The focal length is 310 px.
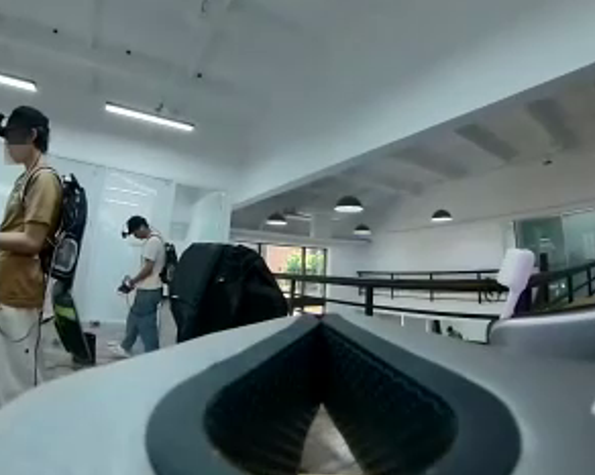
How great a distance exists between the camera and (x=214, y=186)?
14.966 feet

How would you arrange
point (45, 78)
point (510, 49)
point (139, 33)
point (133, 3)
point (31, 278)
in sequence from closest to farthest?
point (31, 278) → point (510, 49) → point (133, 3) → point (139, 33) → point (45, 78)

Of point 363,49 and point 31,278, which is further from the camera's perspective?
point 363,49

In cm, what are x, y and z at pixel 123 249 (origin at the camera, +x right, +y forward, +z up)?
(-230.9, 385.9, -23.1)

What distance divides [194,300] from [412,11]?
8.981 feet

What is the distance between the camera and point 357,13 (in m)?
2.394

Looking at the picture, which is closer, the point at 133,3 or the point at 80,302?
the point at 133,3

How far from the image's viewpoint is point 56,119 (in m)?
3.331

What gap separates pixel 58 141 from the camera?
3.378 m

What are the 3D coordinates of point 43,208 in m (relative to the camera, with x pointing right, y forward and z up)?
(-0.992, 1.019, 0.067)

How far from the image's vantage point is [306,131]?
326.0cm

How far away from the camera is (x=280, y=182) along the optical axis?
3620 mm

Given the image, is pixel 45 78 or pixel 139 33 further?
pixel 45 78

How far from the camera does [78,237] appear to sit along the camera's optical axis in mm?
1174

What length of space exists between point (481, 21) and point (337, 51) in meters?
1.670

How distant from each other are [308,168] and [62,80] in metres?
3.686

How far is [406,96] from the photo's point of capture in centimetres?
217.7

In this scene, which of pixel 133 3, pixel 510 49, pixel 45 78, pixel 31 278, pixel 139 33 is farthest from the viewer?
pixel 45 78

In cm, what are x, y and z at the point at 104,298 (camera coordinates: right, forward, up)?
(-246.5, 369.7, -87.0)

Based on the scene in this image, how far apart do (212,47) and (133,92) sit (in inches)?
61.88

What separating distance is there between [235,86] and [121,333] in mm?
3386

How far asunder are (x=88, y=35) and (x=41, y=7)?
62.5 centimetres

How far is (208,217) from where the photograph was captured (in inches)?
177.94
